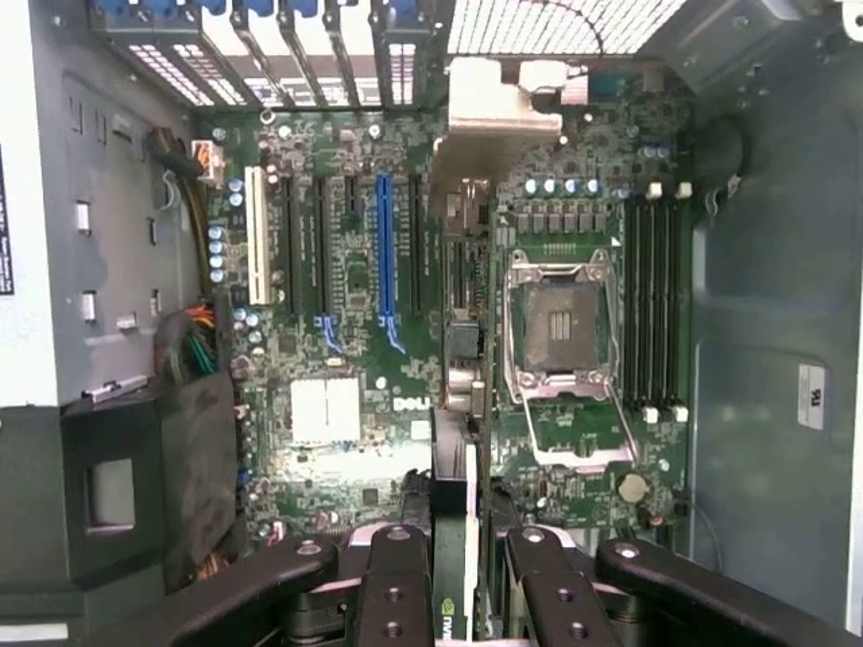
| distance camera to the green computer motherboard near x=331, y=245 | 347 mm |
